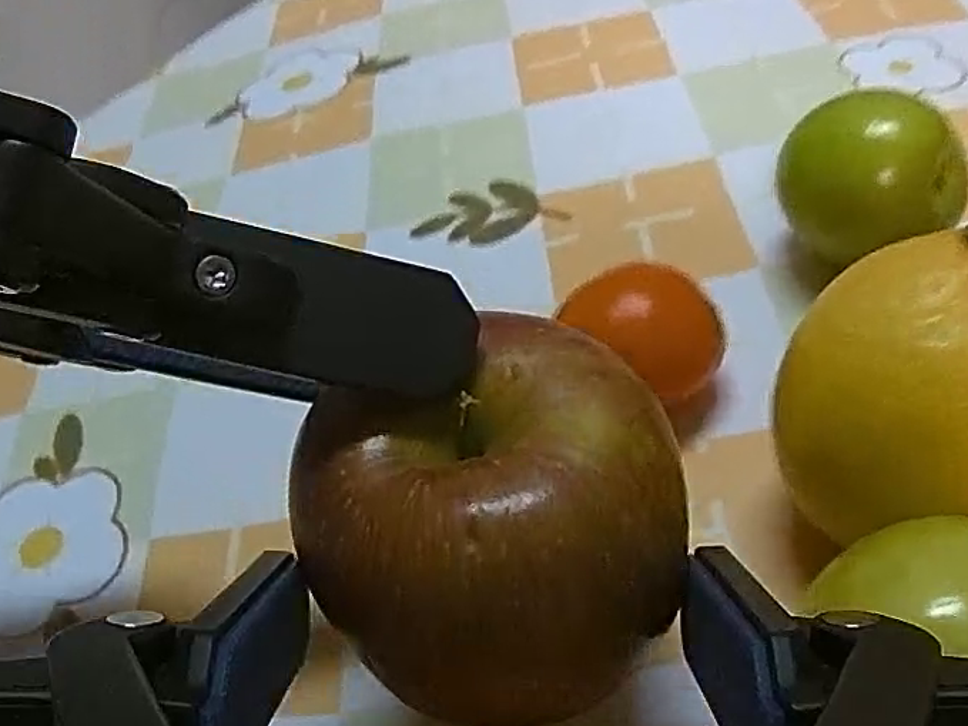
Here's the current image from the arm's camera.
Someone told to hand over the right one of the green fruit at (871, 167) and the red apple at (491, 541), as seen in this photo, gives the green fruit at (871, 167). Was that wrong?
No.

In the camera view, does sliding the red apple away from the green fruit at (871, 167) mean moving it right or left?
Left.

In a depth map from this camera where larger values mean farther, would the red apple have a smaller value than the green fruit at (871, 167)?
Yes.

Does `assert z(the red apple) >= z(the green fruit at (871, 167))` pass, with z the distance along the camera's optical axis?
No.

